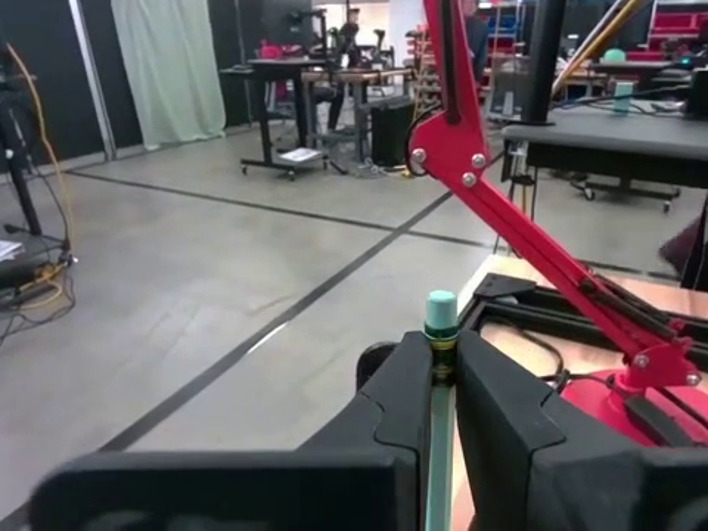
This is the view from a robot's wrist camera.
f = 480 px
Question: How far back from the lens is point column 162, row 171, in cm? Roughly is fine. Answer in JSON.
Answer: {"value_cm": 456}

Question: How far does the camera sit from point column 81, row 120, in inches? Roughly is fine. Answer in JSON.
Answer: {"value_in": 182}

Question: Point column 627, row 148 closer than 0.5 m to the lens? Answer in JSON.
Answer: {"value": false}

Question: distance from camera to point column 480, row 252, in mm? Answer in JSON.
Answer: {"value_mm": 2680}

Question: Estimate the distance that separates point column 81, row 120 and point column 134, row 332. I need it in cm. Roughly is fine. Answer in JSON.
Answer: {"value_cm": 337}

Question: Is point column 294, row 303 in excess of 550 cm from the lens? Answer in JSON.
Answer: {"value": false}

